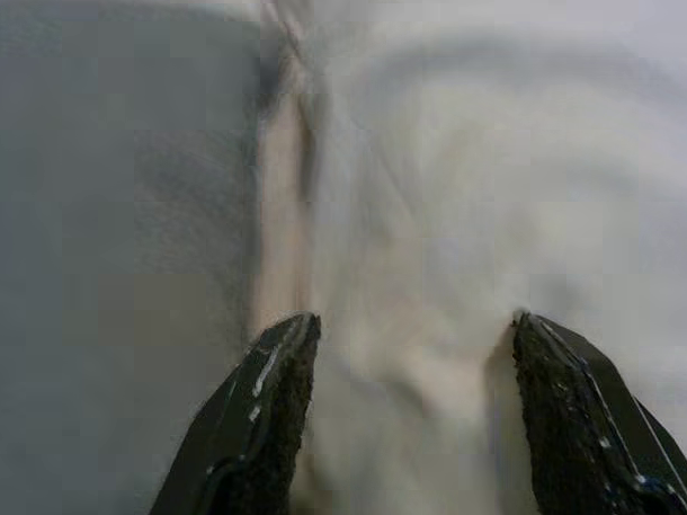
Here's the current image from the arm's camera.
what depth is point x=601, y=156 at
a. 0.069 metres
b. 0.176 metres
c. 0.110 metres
c
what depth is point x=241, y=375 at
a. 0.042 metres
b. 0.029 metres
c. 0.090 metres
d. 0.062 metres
c
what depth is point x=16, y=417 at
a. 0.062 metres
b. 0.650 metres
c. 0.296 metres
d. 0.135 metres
d
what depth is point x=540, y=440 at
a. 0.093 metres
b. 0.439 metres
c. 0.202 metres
a
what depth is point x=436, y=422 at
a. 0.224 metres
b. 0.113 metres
b
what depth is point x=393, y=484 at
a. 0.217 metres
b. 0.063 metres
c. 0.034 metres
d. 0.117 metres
d
